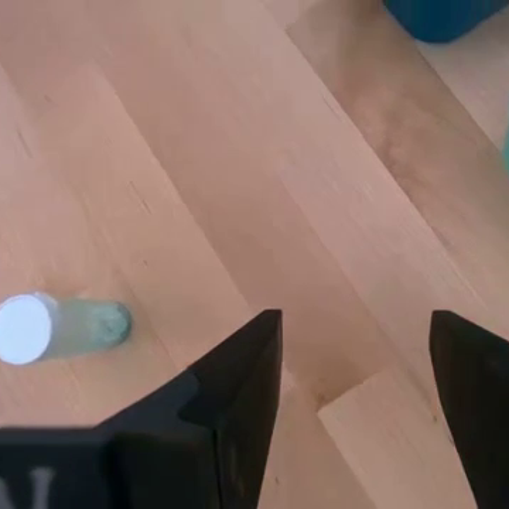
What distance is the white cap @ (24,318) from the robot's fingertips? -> 0.131 m
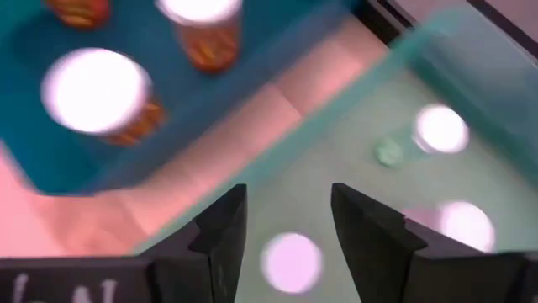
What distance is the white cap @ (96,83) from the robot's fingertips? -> 0.110 m
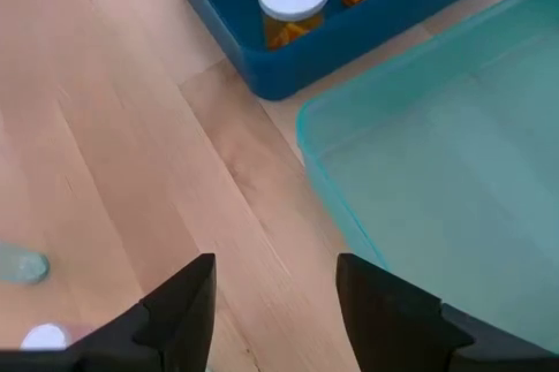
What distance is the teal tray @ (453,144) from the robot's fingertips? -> 0.204 m
